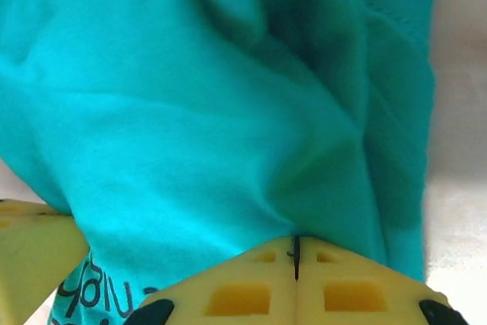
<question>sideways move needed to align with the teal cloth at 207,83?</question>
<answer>26 mm to the left</answer>
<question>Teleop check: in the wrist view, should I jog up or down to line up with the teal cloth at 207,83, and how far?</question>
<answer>30 mm up</answer>
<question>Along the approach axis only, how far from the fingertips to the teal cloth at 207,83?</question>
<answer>38 mm</answer>
